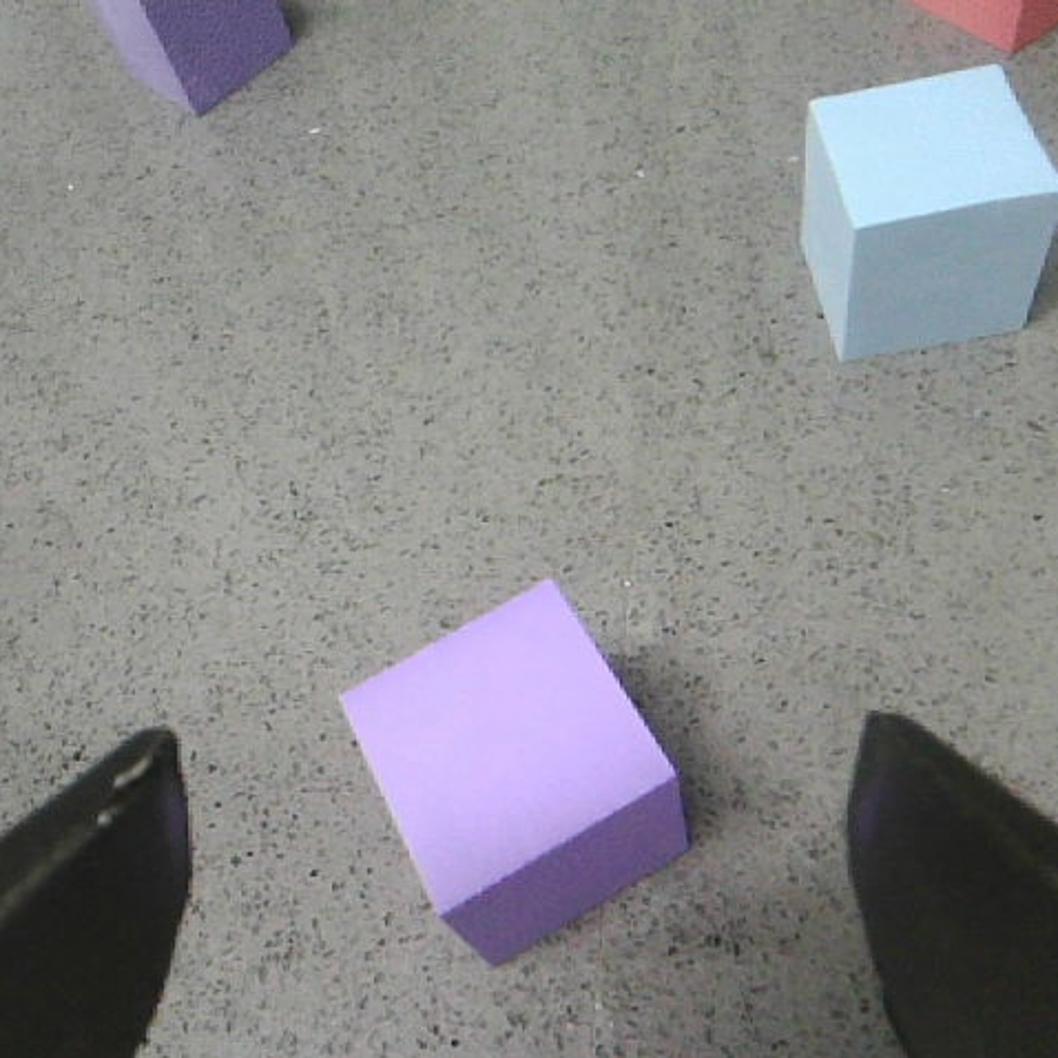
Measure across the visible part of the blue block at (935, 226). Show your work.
Real span ≈ 8.3 cm
Edge pixels: (908, 83), (957, 340)
Span in the image = sqrt((957 - 908)^2 + (340 - 83)^2) = 262 px
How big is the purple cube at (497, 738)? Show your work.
Real span ≈ 7.8 cm
Edge pixels: (442, 641), (592, 904)
Span in the image = sqrt((592 - 442)^2 + (904 - 641)^2) = 303 px
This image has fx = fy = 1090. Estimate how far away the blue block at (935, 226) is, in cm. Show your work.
Depth = focal length * real span / span in the image = 1090 * 8.3 / 262 = 34.5 cm
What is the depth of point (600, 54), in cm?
47.8
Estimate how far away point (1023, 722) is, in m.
0.296
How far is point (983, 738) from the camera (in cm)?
29.5
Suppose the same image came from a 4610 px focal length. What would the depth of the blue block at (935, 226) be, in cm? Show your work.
Depth = focal length * real span / span in the image = 4610 * 8.3 / 262 = 146.0 cm
